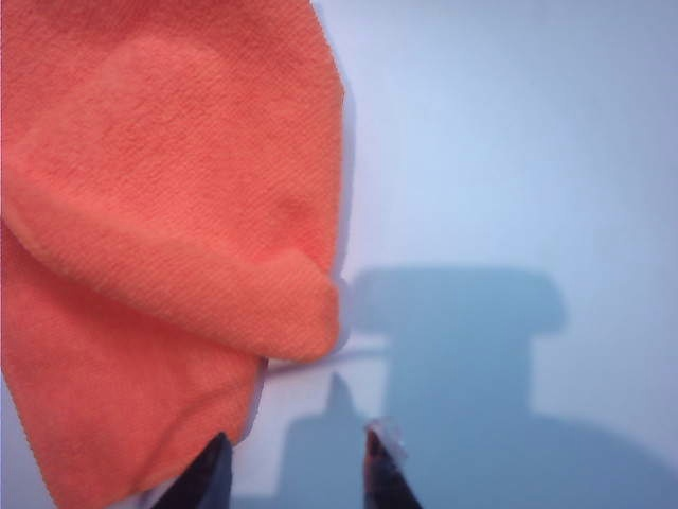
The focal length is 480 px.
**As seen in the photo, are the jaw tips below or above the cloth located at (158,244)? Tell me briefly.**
In the photo, the jaw tips are below the cloth located at (158,244).

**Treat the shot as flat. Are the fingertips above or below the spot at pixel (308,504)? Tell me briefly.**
In the shot, the fingertips are above the spot at pixel (308,504).

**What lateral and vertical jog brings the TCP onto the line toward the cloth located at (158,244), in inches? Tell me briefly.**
About 2 in to the left and 0 in up.

